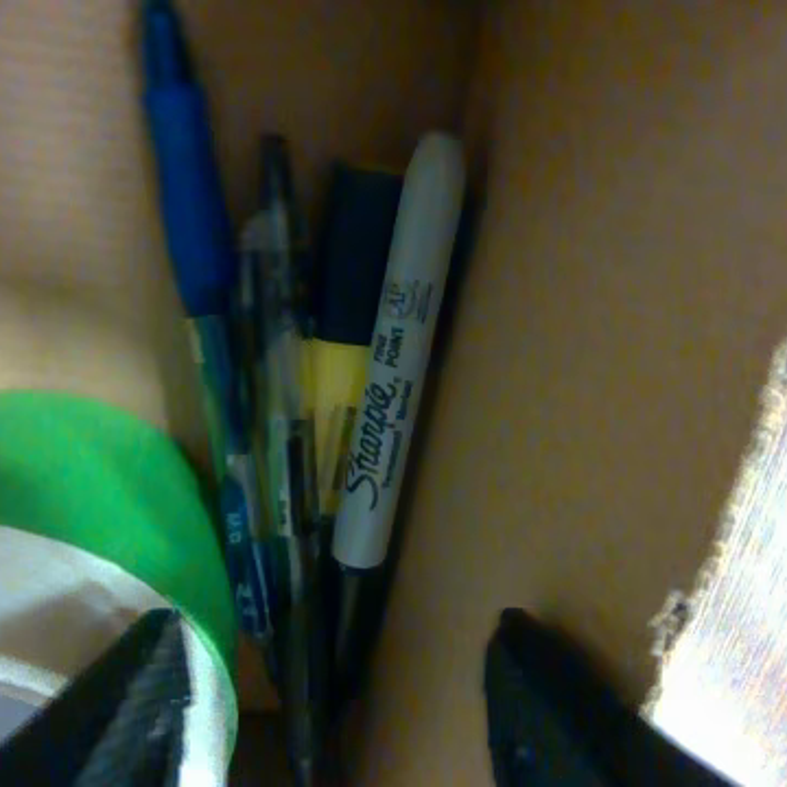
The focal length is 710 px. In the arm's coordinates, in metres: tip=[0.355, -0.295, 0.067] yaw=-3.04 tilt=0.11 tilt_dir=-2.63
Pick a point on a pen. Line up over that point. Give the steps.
Pen: pixel (175, 106)
Spot straight below the gripper: (318, 439)
Gap right in the picture ~ -0.025 m
Gap up in the picture ~ 0.066 m
Picture right, in the arm's axes = (cos(yaw), sin(yaw)) = (cos(-3.04), sin(-3.04)) = (-0.995, -0.101)
Picture up, in the arm's axes = (-sin(yaw), cos(yaw)) = (0.101, -0.995)
Move = gap right * picture right + gap up * picture up = -0.025 * (-0.995, -0.101) + 0.066 * (0.101, -0.995) = (0.032, -0.063) m
Goal = tip + move = (0.355, -0.295) + (0.032, -0.063) = (0.387, -0.358) m
Length of the move = sqrt(0.032**2 + (-0.063)**2) = 0.071 m
Lined up before moving (within 0.02 m)? 0.071 >= 0.02, so no
